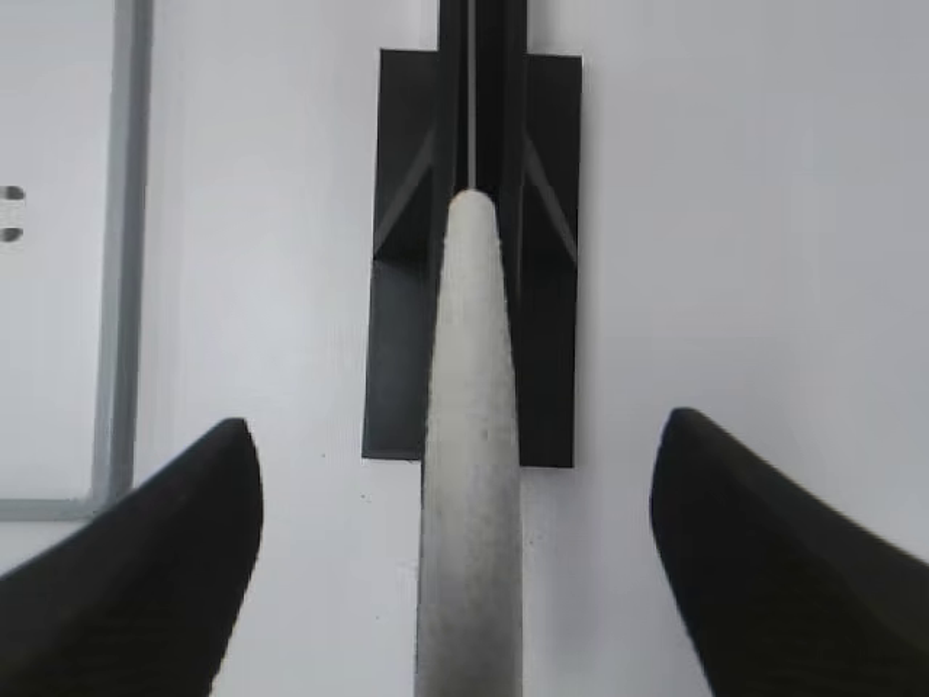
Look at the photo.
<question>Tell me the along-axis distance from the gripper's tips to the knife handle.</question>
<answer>0.7cm</answer>
